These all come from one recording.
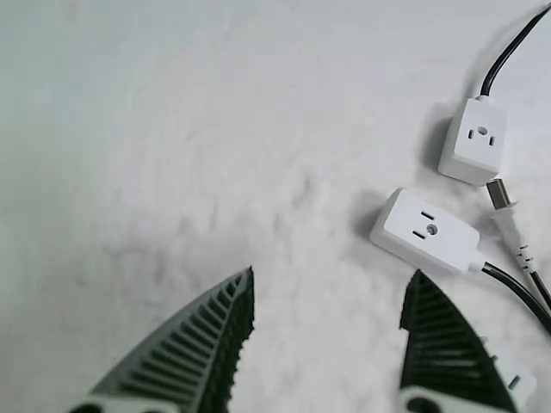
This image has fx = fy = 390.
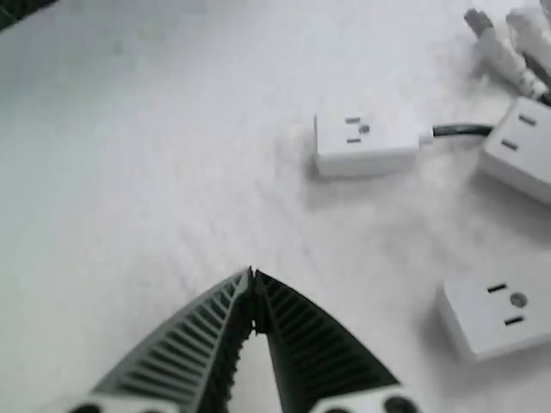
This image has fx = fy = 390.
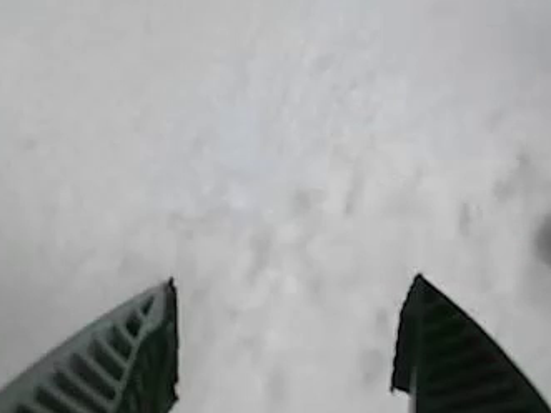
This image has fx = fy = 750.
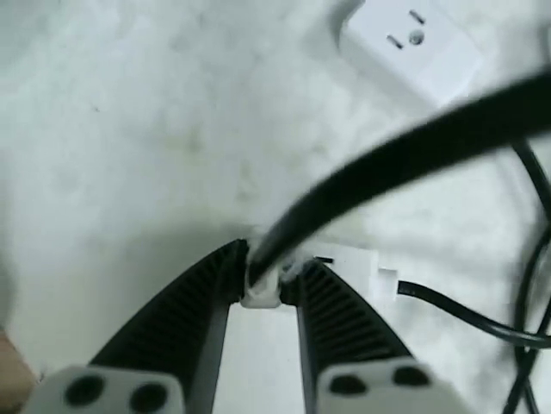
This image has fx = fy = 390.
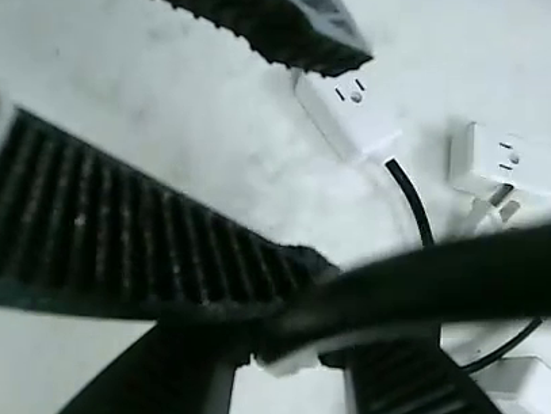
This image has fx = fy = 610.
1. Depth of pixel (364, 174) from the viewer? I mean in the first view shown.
23.5 centimetres
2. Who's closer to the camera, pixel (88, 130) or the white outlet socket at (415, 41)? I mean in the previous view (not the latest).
the white outlet socket at (415, 41)
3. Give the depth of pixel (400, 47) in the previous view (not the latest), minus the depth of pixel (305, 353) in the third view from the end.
-9.2 centimetres
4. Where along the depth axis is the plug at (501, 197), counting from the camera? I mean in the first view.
21.1 centimetres
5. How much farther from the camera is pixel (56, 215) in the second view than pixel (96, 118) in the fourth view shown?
12.0 centimetres
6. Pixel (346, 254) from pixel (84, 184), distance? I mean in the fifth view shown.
19.6 centimetres
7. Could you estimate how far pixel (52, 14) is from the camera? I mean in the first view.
28.1 centimetres
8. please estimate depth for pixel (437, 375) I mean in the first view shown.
8.5 centimetres
